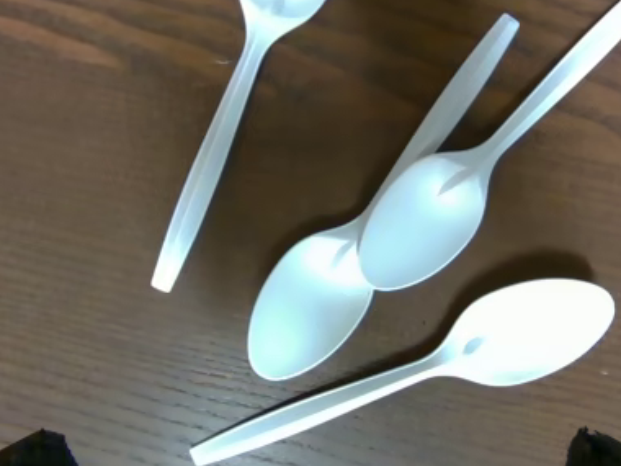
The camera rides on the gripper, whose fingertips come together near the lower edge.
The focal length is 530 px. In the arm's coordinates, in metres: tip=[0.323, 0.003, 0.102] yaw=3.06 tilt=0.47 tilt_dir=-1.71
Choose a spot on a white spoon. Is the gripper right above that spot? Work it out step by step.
White spoon: at (530, 327)
Spot straight below the gripper: (303, 371)
Gap right in the picture: about 0.084 m
Gap up in the picture: about 0.017 m
Picture right, in the arm's axes = (cos(yaw), sin(yaw)) = (cos(3.06), sin(3.06)) = (-0.997, 0.082)
Picture up, in the arm's axes = (-sin(yaw), cos(yaw)) = (-0.082, -0.997)
Move = gap right * picture right + gap up * picture up = 0.084 * (-0.997, 0.082) + 0.017 * (-0.082, -0.997) = (-0.085, -0.010) m
New position = tip + move = (0.323, 0.003) + (-0.085, -0.010) = (0.238, -0.007) m
Distance to move = sqrt((-0.085)^2 + (-0.010)^2) = 0.086 m
Lined up (within 0.02 m)? 0.086 >= 0.02, so no
